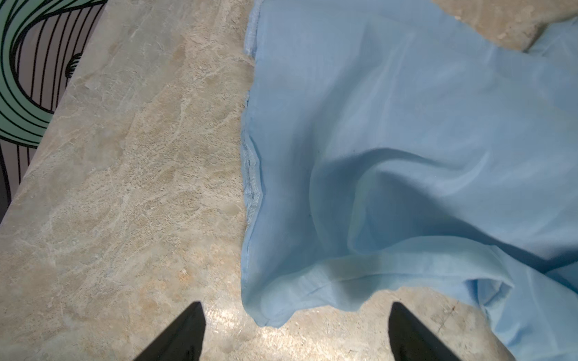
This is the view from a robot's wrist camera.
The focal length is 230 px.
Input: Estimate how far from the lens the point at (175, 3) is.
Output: The depth is 27.5 centimetres.
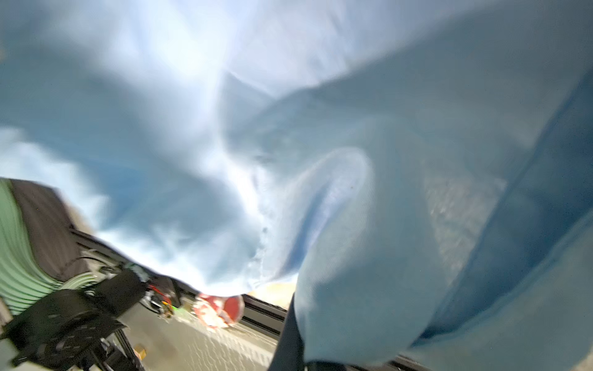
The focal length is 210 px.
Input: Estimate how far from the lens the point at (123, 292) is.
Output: The depth is 34.7 centimetres.
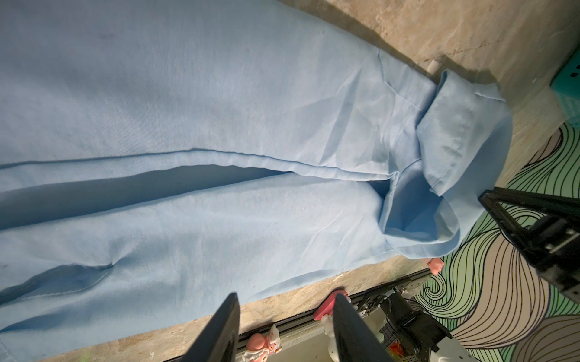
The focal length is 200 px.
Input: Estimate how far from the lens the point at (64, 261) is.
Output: The depth is 12.5 centimetres.
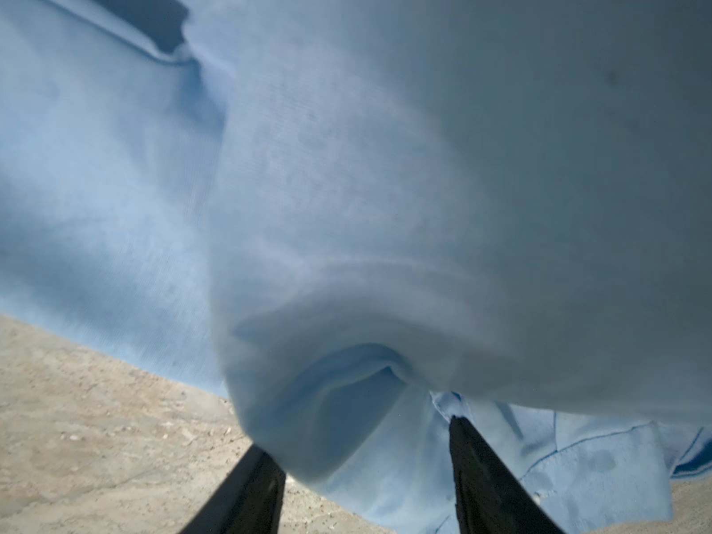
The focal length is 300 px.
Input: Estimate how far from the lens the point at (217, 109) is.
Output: The depth is 7.6 centimetres.
